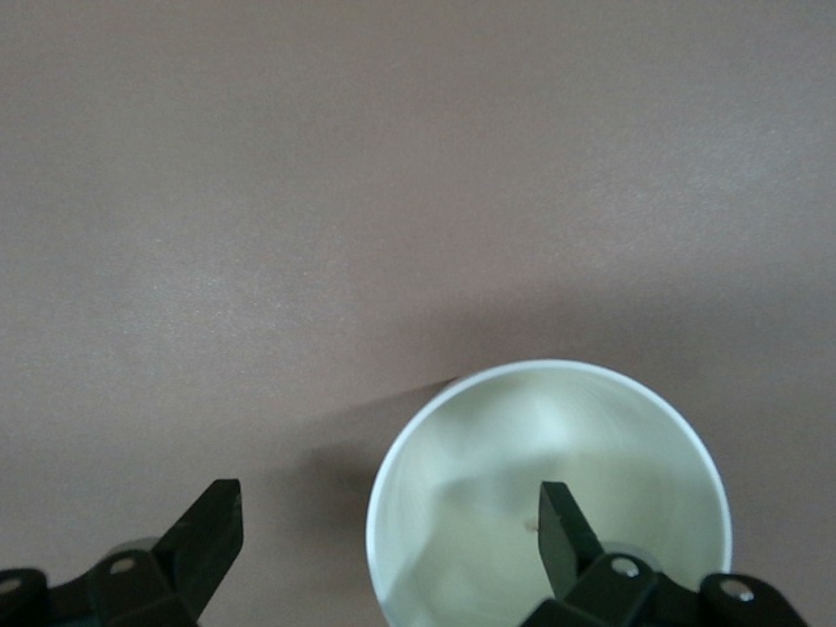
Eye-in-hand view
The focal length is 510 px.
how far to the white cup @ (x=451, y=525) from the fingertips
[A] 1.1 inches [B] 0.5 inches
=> A
